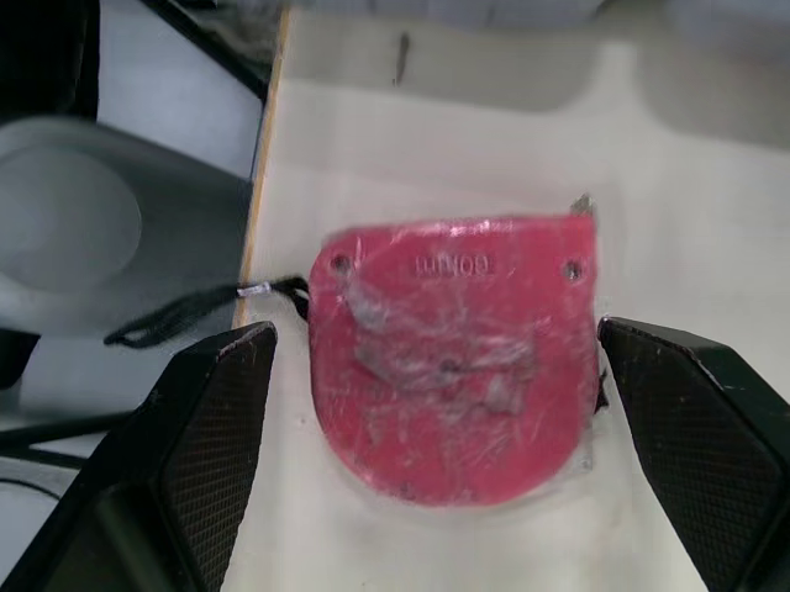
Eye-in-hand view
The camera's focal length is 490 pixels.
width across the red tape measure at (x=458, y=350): 5.3 cm
